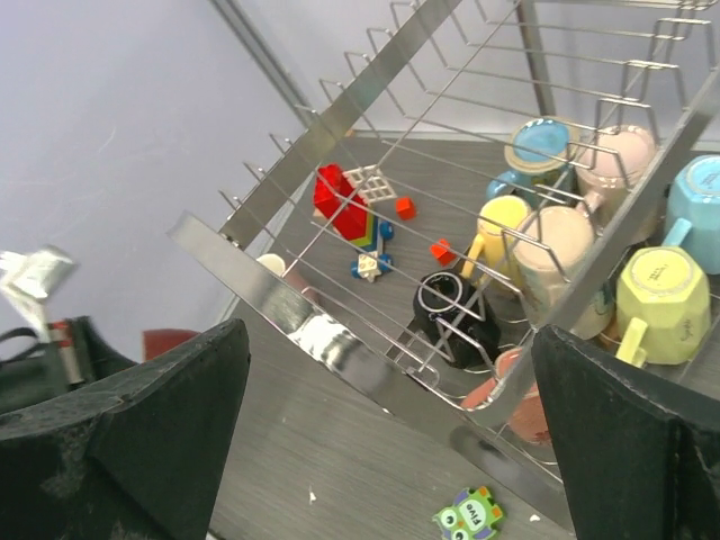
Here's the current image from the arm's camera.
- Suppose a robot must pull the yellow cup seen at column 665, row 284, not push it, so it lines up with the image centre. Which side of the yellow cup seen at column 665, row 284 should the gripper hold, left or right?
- left
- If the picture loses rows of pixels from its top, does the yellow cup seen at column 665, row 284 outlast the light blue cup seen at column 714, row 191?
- yes
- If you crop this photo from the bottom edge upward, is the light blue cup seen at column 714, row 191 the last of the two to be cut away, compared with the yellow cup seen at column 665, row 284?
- yes
